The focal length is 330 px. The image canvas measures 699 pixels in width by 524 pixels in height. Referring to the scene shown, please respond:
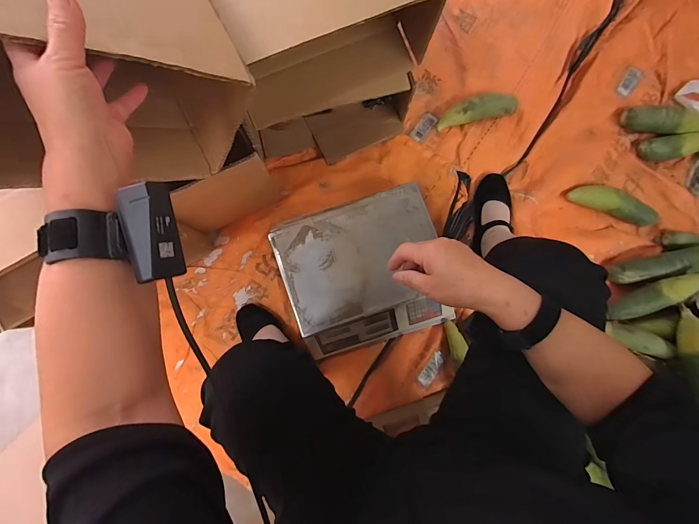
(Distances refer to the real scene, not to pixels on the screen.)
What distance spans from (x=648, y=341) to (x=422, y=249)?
699 millimetres

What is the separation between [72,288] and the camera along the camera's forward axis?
226 millimetres

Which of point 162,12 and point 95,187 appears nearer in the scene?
point 95,187

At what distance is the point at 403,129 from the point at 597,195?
0.501 metres

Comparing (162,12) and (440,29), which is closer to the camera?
(162,12)

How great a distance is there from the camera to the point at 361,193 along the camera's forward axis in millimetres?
819

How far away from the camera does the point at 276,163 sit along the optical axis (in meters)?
0.838

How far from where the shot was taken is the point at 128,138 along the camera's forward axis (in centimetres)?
28.6

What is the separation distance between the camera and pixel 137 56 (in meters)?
0.304

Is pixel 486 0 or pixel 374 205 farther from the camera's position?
pixel 486 0

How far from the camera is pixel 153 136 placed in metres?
0.504

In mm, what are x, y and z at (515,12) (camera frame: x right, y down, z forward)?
(431, -647, 855)

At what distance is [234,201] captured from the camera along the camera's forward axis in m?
0.807

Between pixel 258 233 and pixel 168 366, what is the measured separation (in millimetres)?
377

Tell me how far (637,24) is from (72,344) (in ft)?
4.316

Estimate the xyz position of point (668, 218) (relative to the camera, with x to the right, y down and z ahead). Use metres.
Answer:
(0.764, -0.104, 0.795)

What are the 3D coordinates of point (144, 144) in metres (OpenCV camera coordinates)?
(-0.308, -0.177, 0.496)

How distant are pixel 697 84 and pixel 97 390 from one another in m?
1.305

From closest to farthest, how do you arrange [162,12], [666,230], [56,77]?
1. [56,77]
2. [162,12]
3. [666,230]

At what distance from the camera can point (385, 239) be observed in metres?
0.698

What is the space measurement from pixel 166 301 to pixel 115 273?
642 mm

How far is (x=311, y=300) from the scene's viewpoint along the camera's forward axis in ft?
2.247

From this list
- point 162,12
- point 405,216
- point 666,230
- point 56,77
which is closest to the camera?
point 56,77
